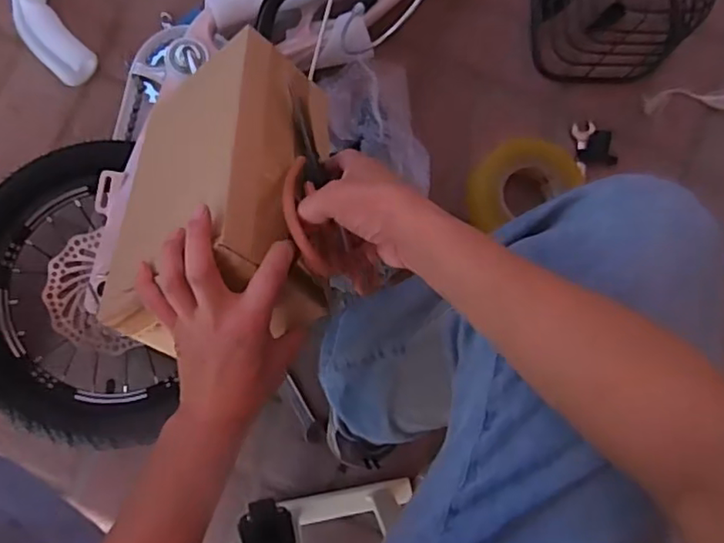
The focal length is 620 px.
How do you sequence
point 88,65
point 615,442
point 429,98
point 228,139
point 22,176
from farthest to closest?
point 429,98
point 88,65
point 22,176
point 228,139
point 615,442

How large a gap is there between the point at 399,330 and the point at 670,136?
0.534 meters

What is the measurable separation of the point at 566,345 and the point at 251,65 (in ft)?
1.127

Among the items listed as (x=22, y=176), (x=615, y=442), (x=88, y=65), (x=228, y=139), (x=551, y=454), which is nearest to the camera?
(x=615, y=442)

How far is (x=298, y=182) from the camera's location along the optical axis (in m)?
0.480

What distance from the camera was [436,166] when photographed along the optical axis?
839 mm

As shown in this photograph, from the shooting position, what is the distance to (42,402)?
654 mm

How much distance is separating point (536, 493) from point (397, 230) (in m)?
0.187

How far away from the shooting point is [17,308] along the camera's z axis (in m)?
0.660

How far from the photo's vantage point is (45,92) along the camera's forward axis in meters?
0.766

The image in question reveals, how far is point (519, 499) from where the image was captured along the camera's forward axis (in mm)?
408

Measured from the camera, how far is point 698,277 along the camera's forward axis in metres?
0.402

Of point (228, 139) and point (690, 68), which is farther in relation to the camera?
point (690, 68)

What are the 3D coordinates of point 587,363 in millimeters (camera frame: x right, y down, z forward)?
(120, 49, 347)

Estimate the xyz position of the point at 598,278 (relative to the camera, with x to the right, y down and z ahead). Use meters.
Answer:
(0.144, 0.003, 0.392)

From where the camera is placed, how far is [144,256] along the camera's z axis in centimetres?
45.2

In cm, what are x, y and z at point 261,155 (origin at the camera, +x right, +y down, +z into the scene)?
(-7.9, -9.0, 46.8)

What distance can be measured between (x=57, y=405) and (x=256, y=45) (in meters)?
0.439

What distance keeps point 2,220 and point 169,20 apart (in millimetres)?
343

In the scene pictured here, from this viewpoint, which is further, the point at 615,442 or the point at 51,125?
the point at 51,125

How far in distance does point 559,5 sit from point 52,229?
71.3 cm

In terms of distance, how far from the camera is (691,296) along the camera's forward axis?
0.395 m
